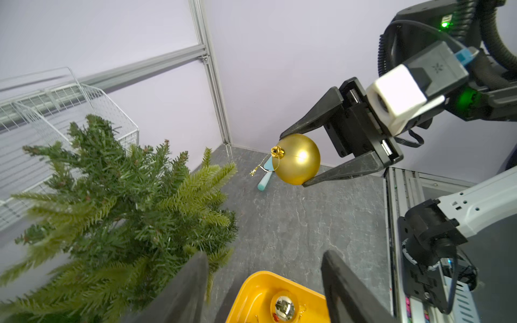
In the gripper's camera frame, the direction toward the yellow tray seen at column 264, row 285 is down.
The sideways correction needed to align the end effector with the yellow tray is 0.8 centimeters to the right.
The forward offset of the yellow tray from the gripper's fingertips along the tool axis is 17.2 centimeters.
